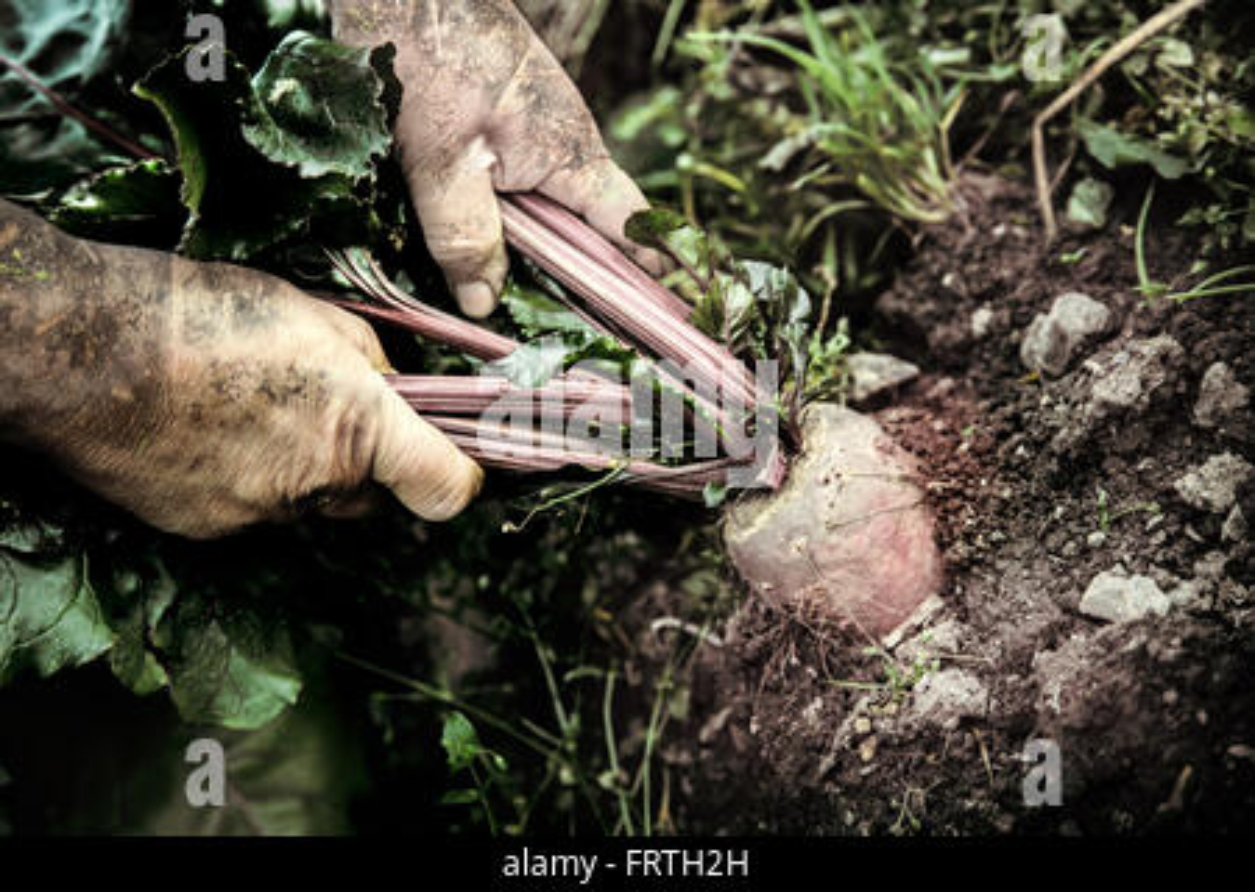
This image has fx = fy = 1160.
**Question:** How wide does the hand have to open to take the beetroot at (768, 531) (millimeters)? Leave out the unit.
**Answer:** 79

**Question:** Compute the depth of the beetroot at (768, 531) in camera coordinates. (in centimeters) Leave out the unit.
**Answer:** 43

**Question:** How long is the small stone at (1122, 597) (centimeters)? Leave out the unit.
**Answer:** 3

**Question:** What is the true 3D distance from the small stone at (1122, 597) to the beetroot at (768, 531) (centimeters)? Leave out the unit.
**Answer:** 12

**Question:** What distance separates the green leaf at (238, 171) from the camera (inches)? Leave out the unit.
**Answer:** 16

